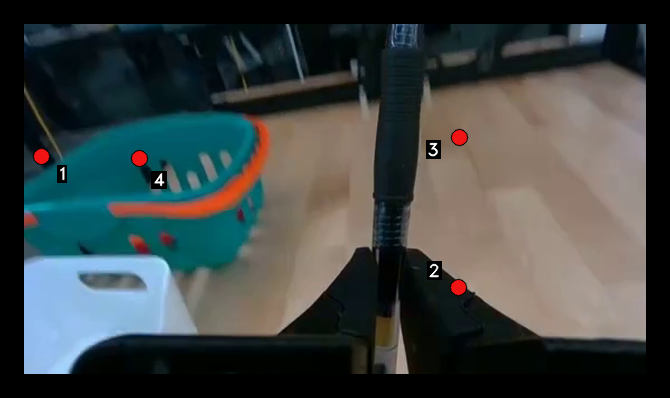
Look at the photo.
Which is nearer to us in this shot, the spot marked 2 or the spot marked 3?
When the spot marked 2 and the spot marked 3 are compared by distance to the camera, the closer is the spot marked 2.
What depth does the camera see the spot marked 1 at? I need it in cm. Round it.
The distance between the lens and the spot marked 1 is 239 cm.
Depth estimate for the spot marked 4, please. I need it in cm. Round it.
By my estimate, the spot marked 4 is 43 cm from the camera.
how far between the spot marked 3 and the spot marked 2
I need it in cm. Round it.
Taking depth into account, the spot marked 3 and the spot marked 2 are 42 cm apart.
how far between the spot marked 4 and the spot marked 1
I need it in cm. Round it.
Going straight from the spot marked 4 to the spot marked 1 covers 258 cm.
